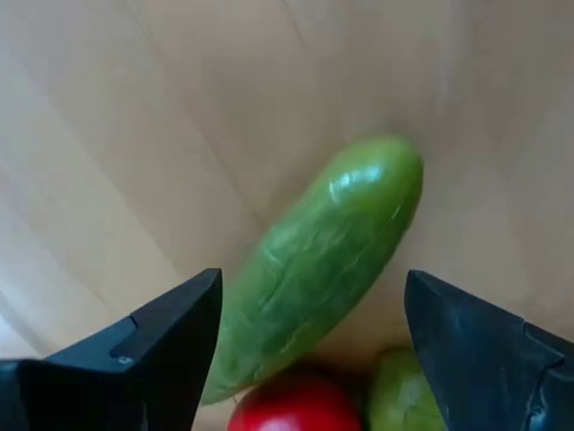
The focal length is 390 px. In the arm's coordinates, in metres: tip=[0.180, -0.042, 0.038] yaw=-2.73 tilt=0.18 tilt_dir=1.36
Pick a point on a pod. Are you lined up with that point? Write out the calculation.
Pod: at (319, 269)
Spot straight below the gripper: (318, 250)
Gap right in the picture: about 0.001 m
Gap up in the picture: about -0.007 m
Picture right, in the arm's axes = (cos(yaw), sin(yaw)) = (cos(-2.73), sin(-2.73)) = (-0.916, -0.400)
Picture up, in the arm's axes = (-sin(yaw), cos(yaw)) = (0.400, -0.916)
Move = gap right * picture right + gap up * picture up = 0.001 * (-0.916, -0.400) + (-0.007) * (0.400, -0.916) = (-0.004, 0.006) m
Target = tip + move = (0.180, -0.042) + (-0.004, 0.006) = (0.176, -0.036) m
Length of the move = sqrt((-0.004)^2 + 0.006^2) = 0.007 m
Lined up (within 0.02 m)? 0.007 < 0.02, so yes
